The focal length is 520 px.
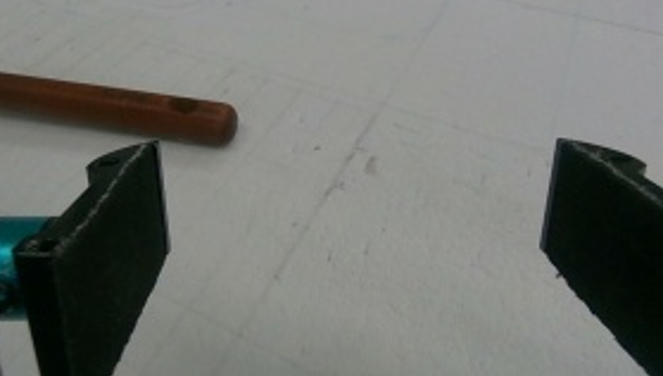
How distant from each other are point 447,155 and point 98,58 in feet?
0.614

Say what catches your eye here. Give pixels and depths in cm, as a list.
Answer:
- handle (100,105): 21.9 cm

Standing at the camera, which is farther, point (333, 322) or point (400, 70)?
point (400, 70)

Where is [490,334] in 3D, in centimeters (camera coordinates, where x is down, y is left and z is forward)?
(4.7, -5.1, 17.2)

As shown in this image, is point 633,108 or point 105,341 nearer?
point 105,341

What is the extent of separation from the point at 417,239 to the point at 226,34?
16.3cm

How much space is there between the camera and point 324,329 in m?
0.171

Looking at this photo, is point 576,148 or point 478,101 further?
point 478,101

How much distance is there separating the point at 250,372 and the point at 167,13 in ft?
0.727

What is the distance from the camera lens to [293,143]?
22.6cm

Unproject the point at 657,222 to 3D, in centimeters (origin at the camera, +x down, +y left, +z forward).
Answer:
(0.5, -4.6, 7.6)

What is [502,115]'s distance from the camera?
0.791ft

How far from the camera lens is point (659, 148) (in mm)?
230

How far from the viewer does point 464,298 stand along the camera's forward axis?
0.180 meters

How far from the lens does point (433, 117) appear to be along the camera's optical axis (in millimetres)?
239

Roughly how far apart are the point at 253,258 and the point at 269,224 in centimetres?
1.6

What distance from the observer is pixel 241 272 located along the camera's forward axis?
184mm

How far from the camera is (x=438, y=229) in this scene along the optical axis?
19.8 centimetres
